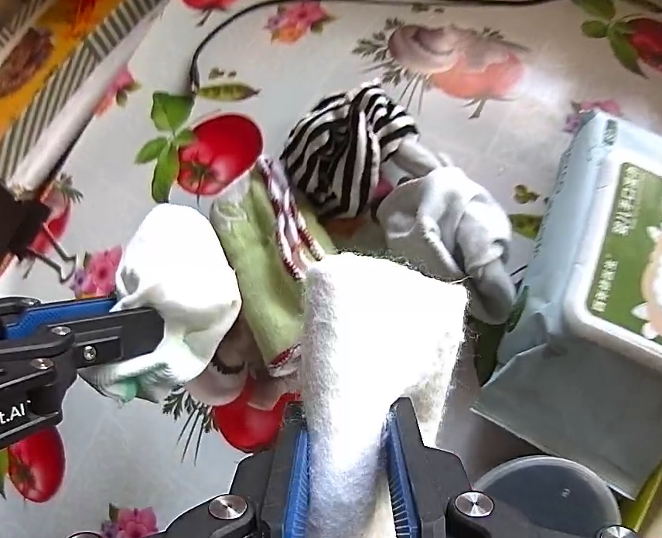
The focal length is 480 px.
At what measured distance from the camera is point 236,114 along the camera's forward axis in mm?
328

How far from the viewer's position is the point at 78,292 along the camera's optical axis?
12.16 inches

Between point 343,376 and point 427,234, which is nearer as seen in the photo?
point 343,376

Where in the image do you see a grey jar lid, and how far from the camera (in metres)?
(554, 493), 0.154 metres

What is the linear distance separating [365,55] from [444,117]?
0.083 metres

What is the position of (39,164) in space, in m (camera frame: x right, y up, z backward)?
(-0.276, 0.102, -0.383)

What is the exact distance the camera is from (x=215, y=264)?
0.644 feet

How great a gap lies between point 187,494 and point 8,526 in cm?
17.4

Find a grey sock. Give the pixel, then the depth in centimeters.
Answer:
(453, 223), 21.5 centimeters

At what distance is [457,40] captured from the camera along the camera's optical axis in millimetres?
313

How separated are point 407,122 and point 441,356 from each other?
16.2 centimetres

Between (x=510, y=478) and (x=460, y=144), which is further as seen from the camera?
(x=460, y=144)

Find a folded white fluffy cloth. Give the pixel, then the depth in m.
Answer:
(376,354), 0.109 m

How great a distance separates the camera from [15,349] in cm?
12.0

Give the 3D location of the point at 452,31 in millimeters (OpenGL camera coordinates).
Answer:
(90, 179, -317)

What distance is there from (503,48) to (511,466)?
0.281 meters

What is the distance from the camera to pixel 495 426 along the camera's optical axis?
0.221 meters

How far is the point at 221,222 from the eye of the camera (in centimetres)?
26.6

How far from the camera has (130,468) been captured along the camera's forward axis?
0.837ft
